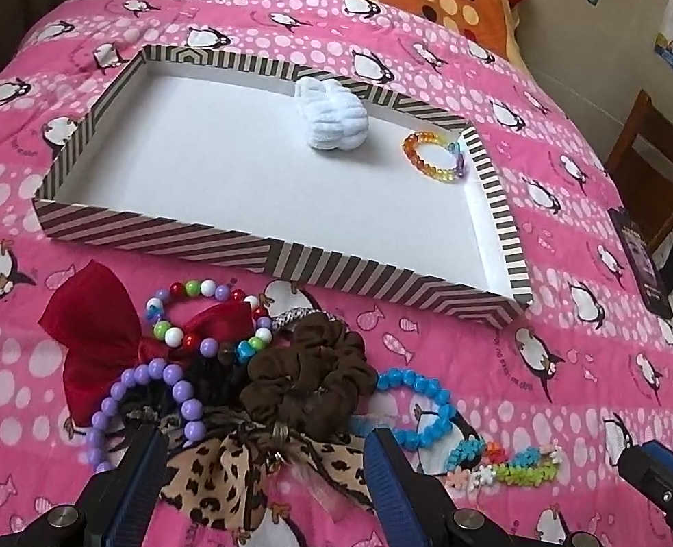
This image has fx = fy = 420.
Prompt: does the surface at (320, 410) exceed 0.098 metres in distance from the camera
1. Yes
2. No
Response: 1

Prompt: Identify whichever of the surface at (263, 309) and the surface at (200, 138) lies farther from the camera.
1. the surface at (263, 309)
2. the surface at (200, 138)
Response: 2

Prompt: Farther one, the box @ (498, 204) or the surface at (294, 375)?
1. the surface at (294, 375)
2. the box @ (498, 204)
Response: 2

Prompt: Distance of the surface at (200, 138) relative to the box @ (498, 204)?
1. 0.250 metres
2. 0.146 metres
Response: 1

